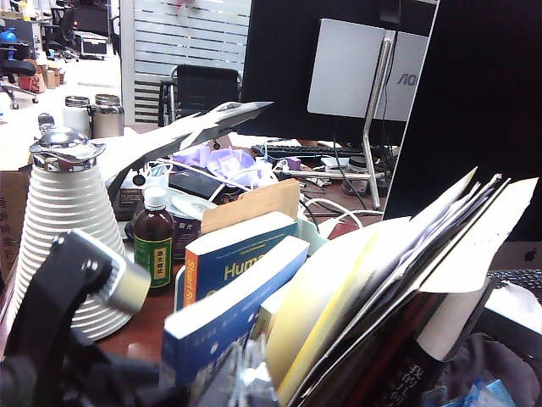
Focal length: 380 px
Q1. Calculate the distance from the blue book near <246, 292> to the point at <157, 302>. Roughly is fine.
A1. approximately 38 cm

